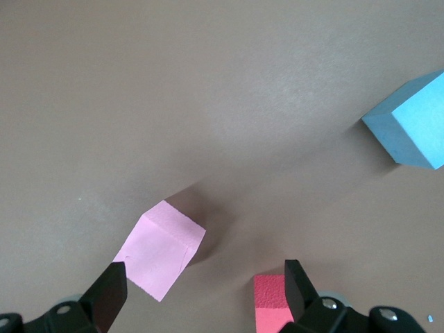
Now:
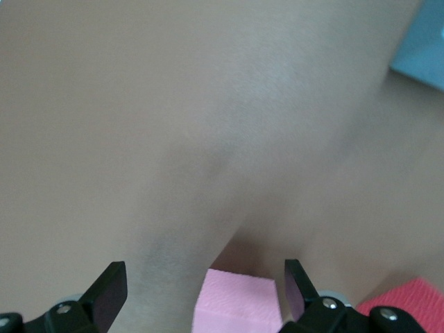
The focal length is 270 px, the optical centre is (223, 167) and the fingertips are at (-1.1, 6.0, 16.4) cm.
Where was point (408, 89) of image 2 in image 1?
[366, 140]
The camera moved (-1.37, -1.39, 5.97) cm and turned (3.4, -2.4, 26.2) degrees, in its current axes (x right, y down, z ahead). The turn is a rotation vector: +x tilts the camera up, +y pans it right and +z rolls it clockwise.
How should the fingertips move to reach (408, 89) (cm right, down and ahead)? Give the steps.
Match in image 1: (366, 140)
Lens distortion: small
Without the rotation = (366, 140) rotated by (-3.4, 2.4, -26.2) degrees = (355, 92)
Disparity in x = 355 - 408 = -53 px
Pixels from centre = 355 - 223 = 132 px
Depth = (focal length * move right - pixels from centre * move ahead) / disparity = (270 * (-1.37) - 132 * 5.97) / (-53) = (-369.9 - 788.04) / (-53) = -1157.94 / (-53) = 21.8 cm
Right of the camera: about 15.2 cm
Down from the camera: about -6.5 cm
Offset = (right, down, depth) - fingertips = (15.2, -6.5, 21.8) - (-1.1, 6.0, 16.4) = (16.3, -12.5, 5.4) cm
If I closed now, would that point be between the fingertips? no
